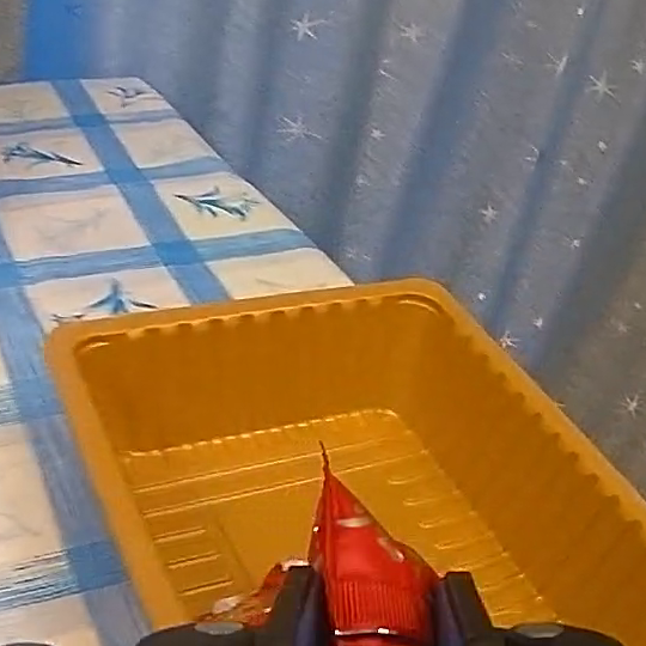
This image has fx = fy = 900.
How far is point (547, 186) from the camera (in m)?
1.07
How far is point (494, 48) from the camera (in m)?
0.91
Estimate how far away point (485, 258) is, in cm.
110.5
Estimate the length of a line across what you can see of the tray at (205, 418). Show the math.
Real span: about 23.6 cm
Edges: (76, 435), (624, 479)
Span in pixels = sqrt((624 - 76)^2 + (479 - 435)^2) = 550 px
